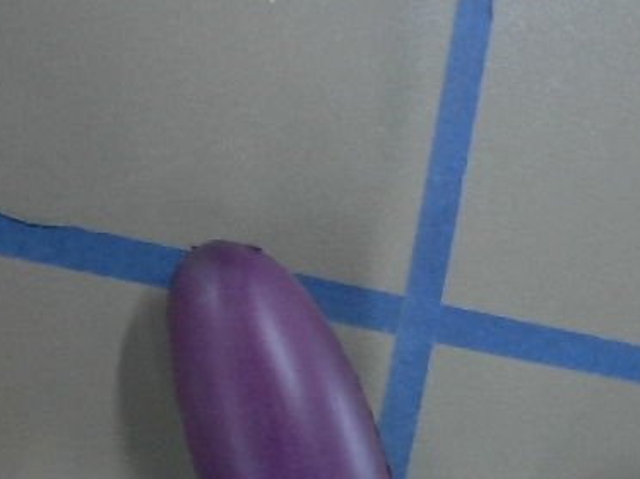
Question: camera to point (x=98, y=124) distance pls
Answer: Around 19 cm.

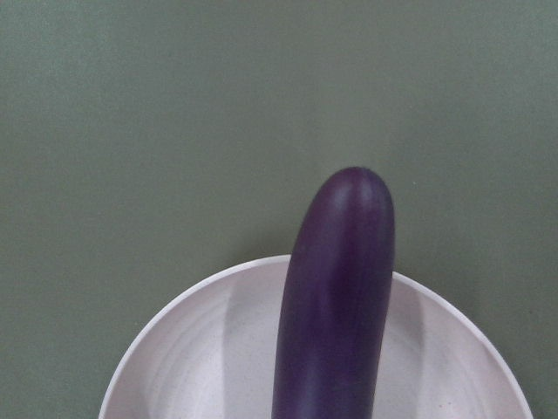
Question: camera to point (x=36, y=18) distance pls
Answer: Around 23 cm.

